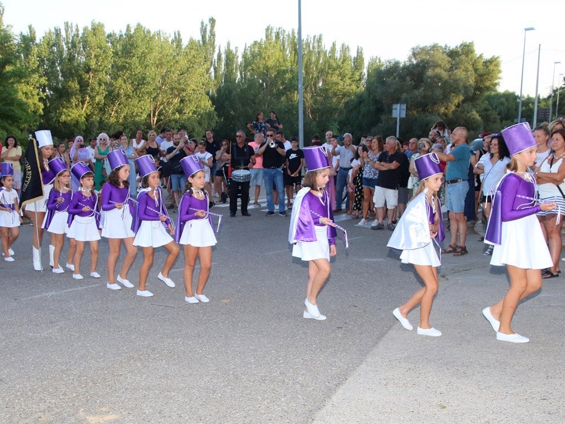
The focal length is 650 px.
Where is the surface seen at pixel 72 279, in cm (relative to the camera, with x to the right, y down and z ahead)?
(-280, 89, 853)

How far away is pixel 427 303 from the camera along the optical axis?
233 inches

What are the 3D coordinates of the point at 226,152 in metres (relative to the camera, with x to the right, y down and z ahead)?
(-1.51, -1.59, 17.34)

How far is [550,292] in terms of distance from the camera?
7.36 metres

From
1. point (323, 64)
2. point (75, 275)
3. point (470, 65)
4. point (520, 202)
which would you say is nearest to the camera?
point (520, 202)

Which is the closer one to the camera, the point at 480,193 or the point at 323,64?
the point at 480,193

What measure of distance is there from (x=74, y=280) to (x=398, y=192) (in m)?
7.16

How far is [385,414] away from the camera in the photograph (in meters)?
4.19

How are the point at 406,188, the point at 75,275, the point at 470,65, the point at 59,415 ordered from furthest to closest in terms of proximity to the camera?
the point at 470,65, the point at 406,188, the point at 75,275, the point at 59,415

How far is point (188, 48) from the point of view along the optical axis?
2442 inches

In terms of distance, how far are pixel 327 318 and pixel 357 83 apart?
71045mm

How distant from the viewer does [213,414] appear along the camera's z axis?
13.7 ft

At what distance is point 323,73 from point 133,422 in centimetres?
6971

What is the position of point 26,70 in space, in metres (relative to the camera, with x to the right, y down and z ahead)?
(-12.70, -7.02, 31.86)

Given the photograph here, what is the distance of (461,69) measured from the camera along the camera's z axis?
168ft

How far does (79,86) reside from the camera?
51242 mm

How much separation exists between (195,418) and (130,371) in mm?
1077

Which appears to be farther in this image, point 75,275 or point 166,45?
point 166,45

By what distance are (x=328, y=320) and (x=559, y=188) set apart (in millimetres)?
3566

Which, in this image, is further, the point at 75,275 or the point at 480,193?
the point at 480,193

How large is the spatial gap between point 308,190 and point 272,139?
8868 millimetres

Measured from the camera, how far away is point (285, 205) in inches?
603

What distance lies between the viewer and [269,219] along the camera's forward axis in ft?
47.7
